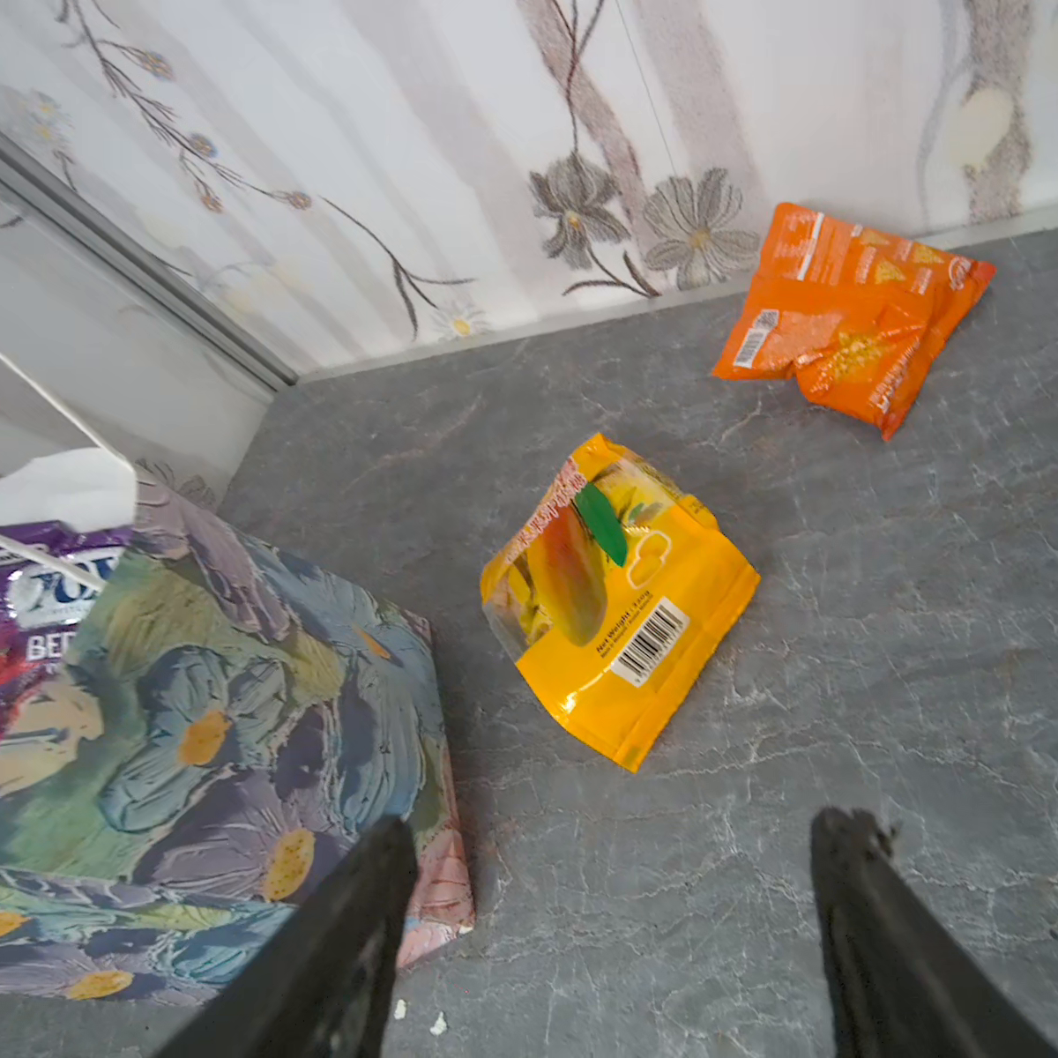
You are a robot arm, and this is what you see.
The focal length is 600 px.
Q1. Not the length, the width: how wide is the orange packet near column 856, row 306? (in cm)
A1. roughly 13.0 cm

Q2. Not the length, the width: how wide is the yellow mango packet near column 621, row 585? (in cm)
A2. roughly 13.5 cm

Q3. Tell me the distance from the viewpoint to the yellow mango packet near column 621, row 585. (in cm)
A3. Close to 34.8 cm.

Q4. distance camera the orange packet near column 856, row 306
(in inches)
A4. The orange packet near column 856, row 306 sits about 15.0 in away.

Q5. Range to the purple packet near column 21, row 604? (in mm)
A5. Around 291 mm.

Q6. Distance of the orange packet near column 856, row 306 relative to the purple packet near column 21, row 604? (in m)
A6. Around 0.486 m.

